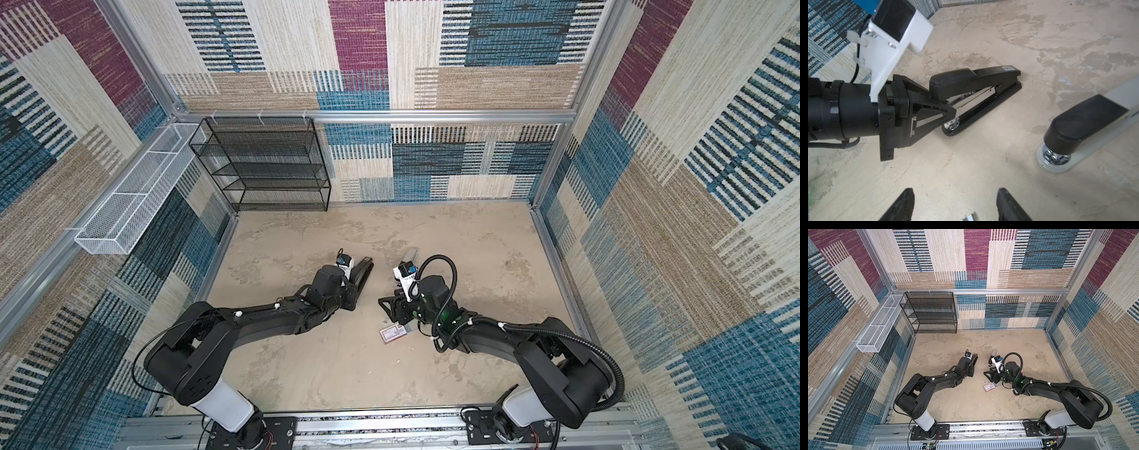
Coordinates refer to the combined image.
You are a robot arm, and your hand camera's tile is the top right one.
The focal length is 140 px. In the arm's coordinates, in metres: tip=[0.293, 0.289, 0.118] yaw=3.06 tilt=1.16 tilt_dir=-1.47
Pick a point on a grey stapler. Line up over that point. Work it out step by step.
Grey stapler: pixel (1094, 124)
Spot straight below the gripper: (986, 214)
Error right in the picture ≈ 0.113 m
Error up in the picture ≈ 0.049 m
Picture right, in the arm's axes = (cos(yaw), sin(yaw)) = (cos(3.06), sin(3.06)) = (-0.997, 0.082)
Picture up, in the arm's axes = (-sin(yaw), cos(yaw)) = (-0.082, -0.997)
Move = error right * picture right + error up * picture up = 0.113 * (-0.997, 0.082) + 0.049 * (-0.082, -0.997) = (-0.117, -0.040) m
New position = tip + move = (0.293, 0.289) + (-0.117, -0.040) = (0.176, 0.249) m
Length of the move = sqrt((-0.117)^2 + (-0.040)^2) = 0.124 m
Lined up already (within 0.02 m)? 0.124 >= 0.02, so no
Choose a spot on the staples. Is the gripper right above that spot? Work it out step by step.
Staples: pixel (970, 220)
Spot straight below the gripper: (986, 214)
Error right in the picture ≈ -0.021 m
Error up in the picture ≈ -0.006 m
Picture right, in the arm's axes = (cos(yaw), sin(yaw)) = (cos(3.06), sin(3.06)) = (-0.997, 0.082)
Picture up, in the arm's axes = (-sin(yaw), cos(yaw)) = (-0.082, -0.997)
Move = error right * picture right + error up * picture up = -0.021 * (-0.997, 0.082) + (-0.006) * (-0.082, -0.997) = (0.021, 0.004) m
New position = tip + move = (0.293, 0.289) + (0.021, 0.004) = (0.314, 0.293) m
Length of the move = sqrt(0.021^2 + 0.004^2) = 0.021 m
Lined up (within 0.02 m)? 0.021 >= 0.02, so no
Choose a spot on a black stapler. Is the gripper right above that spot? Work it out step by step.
Black stapler: pixel (975, 85)
Spot straight below the gripper: (986, 214)
Error right in the picture ≈ 0.019 m, ignoring height (the point only appears left of the landing spot because of the viewpoint)
Error up in the picture ≈ 0.141 m
Picture right, in the arm's axes = (cos(yaw), sin(yaw)) = (cos(3.06), sin(3.06)) = (-0.997, 0.082)
Picture up, in the arm's axes = (-sin(yaw), cos(yaw)) = (-0.082, -0.997)
Move = error right * picture right + error up * picture up = 0.019 * (-0.997, 0.082) + 0.141 * (-0.082, -0.997) = (-0.031, -0.139) m
New position = tip + move = (0.293, 0.289) + (-0.031, -0.139) = (0.262, 0.150) m
Length of the move = sqrt((-0.031)^2 + (-0.139)^2) = 0.142 m
Lined up (within 0.02 m)? 0.142 >= 0.02, so no
